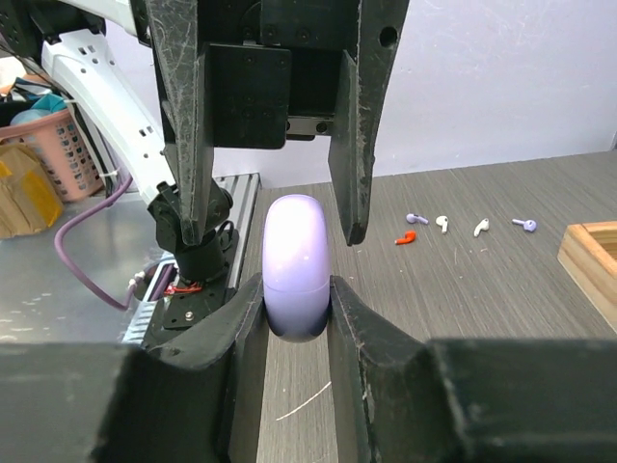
To sit at the horizontal centre of the frame, the pink basket at 54,137 should move right.
Since the pink basket at 54,137 won't move, the lilac charging case at 296,270 must go to the left in the image to meet it.
Relative to the pink basket at 54,137, the lilac charging case at 296,270 in camera depth is closer.
In this shot, the vertical image direction of the lilac charging case at 296,270 with respect to the pink basket at 54,137 is down.
